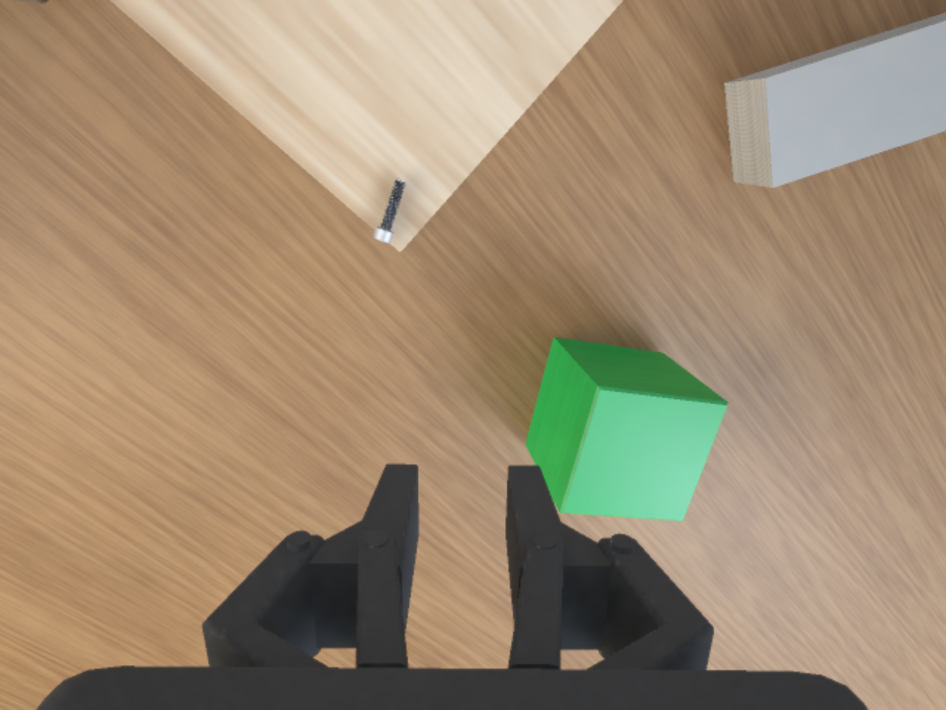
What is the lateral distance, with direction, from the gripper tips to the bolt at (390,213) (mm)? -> left 23 mm
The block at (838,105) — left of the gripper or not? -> no
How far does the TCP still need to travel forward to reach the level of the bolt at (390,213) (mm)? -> 60 mm
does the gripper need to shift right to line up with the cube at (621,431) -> yes
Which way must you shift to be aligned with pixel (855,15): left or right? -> right
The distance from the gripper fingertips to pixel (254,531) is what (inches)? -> 4 in
